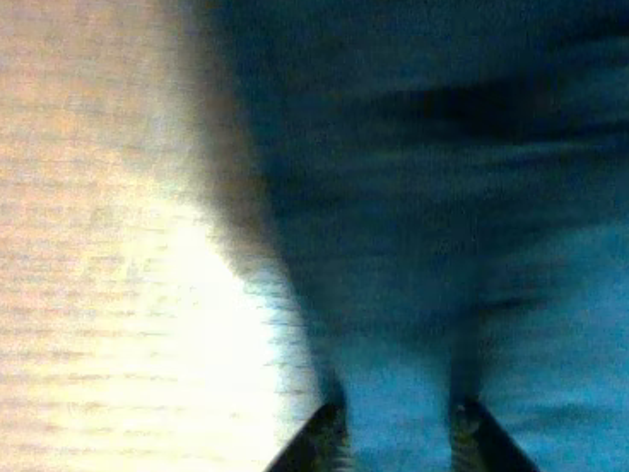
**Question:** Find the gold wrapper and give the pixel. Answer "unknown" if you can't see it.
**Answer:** unknown

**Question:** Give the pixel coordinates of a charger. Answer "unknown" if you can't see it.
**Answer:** unknown

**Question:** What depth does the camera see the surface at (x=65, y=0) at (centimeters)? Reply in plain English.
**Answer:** The distance between the lens and the surface at (x=65, y=0) is 9.9 cm.

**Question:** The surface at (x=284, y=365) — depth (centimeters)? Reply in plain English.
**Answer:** Seen from the camera, the surface at (x=284, y=365) lies at a depth of 12.3 cm.

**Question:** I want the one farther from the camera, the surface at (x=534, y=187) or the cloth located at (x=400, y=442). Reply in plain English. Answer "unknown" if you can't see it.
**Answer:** Between the surface at (x=534, y=187) and the cloth located at (x=400, y=442), the greater distance from the camera belongs to the cloth located at (x=400, y=442).

